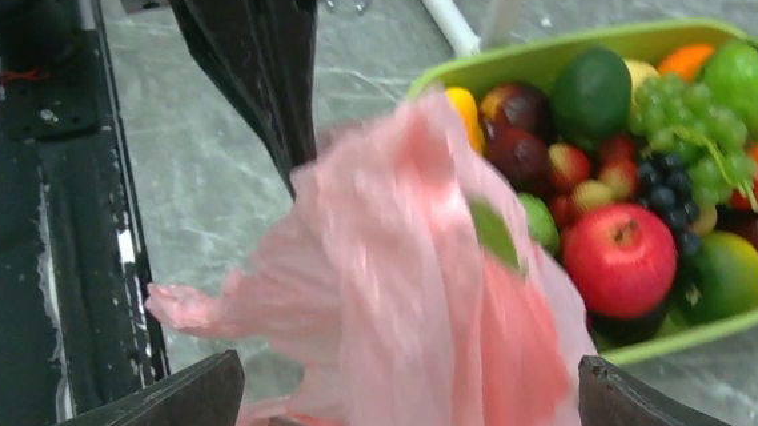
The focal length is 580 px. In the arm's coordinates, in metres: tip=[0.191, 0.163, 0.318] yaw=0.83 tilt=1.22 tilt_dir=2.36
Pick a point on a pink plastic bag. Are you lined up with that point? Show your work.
Pink plastic bag: at (438, 342)
Spot straight below the gripper: (405, 369)
Error right in the picture ≈ 0.005 m
Error up in the picture ≈ -0.002 m
Picture right, in the arm's axes = (cos(yaw), sin(yaw)) = (cos(0.83), sin(0.83)) = (0.675, 0.738)
Picture up, in the arm's axes = (-sin(yaw), cos(yaw)) = (-0.738, 0.675)
Move = error right × picture right + error up × picture up = 0.005 × (0.675, 0.738) + (-0.002) × (-0.738, 0.675) = (0.005, 0.002) m
Target = tip + move = (0.191, 0.163) + (0.005, 0.002) = (0.196, 0.165) m
Length of the move = √(0.005² + 0.002²) = 0.005 m
Lined up (within 0.02 m)? 0.005 < 0.02, so yes
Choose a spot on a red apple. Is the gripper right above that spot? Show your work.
Red apple: at (618, 246)
Spot straight below the gripper: (405, 369)
Error right in the picture ≈ 0.156 m
Error up in the picture ≈ 0.136 m
Picture right, in the arm's axes = (cos(yaw), sin(yaw)) = (cos(0.83), sin(0.83)) = (0.675, 0.738)
Picture up, in the arm's axes = (-sin(yaw), cos(yaw)) = (-0.738, 0.675)
Move = error right × picture right + error up × picture up = 0.156 × (0.675, 0.738) + 0.136 × (-0.738, 0.675) = (0.005, 0.207) m
Target = tip + move = (0.191, 0.163) + (0.005, 0.207) = (0.196, 0.370) m
Length of the move = √(0.005² + 0.207²) = 0.207 m
Lined up (within 0.02 m)? 0.207 ≥ 0.02, so no
